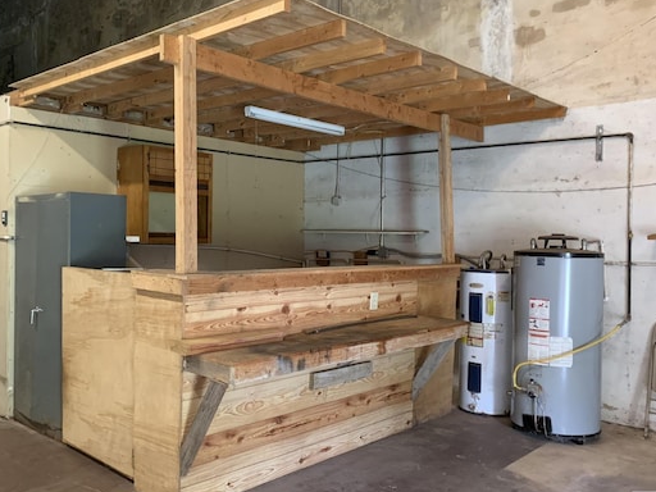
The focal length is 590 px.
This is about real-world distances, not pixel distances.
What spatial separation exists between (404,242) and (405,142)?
997 millimetres

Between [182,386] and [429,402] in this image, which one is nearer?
[182,386]

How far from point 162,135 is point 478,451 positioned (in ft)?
12.2

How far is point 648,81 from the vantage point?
4.47 meters

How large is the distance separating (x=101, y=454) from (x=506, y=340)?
3.09 metres

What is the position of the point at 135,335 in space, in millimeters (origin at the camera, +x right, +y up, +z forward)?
(-1054, -487, 3180)

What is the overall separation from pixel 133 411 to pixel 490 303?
2816 mm

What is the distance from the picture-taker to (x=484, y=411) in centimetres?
476

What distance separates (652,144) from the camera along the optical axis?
4.48m

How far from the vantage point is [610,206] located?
4682 mm

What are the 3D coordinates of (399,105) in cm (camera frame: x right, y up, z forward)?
(54, 107, 456)

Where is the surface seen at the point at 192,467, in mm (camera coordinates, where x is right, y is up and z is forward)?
(-687, -1123, 2969)

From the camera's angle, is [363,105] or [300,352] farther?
[363,105]

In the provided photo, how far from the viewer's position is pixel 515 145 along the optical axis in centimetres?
517

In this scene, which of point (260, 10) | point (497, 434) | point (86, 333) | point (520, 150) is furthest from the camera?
point (520, 150)

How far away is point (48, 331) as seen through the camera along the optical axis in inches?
157

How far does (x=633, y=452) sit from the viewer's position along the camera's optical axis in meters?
4.04

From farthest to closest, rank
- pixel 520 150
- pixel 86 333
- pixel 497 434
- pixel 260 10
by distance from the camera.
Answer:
pixel 520 150 → pixel 497 434 → pixel 86 333 → pixel 260 10

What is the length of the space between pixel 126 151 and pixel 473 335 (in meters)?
3.26

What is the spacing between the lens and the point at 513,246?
17.0ft

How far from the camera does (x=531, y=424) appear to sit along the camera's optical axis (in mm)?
4292

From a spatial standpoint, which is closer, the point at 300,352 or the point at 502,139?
the point at 300,352

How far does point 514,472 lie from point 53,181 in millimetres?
3899
